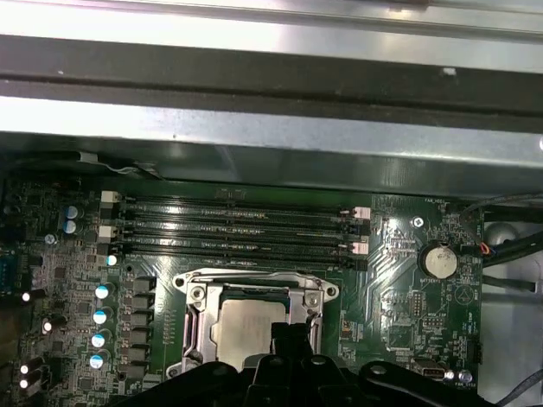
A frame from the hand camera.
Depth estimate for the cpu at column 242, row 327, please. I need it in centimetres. I'd estimate 20cm.
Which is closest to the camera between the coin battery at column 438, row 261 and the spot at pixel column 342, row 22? The coin battery at column 438, row 261 is nearer.
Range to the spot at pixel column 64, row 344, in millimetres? The camera is 207mm from the spot at pixel column 64, row 344.
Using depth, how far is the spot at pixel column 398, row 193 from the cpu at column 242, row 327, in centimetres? That's roughly 13cm.
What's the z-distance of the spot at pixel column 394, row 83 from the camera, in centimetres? It's 7cm away.
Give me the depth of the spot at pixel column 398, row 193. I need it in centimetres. The camera is 21cm from the spot at pixel column 398, row 193.
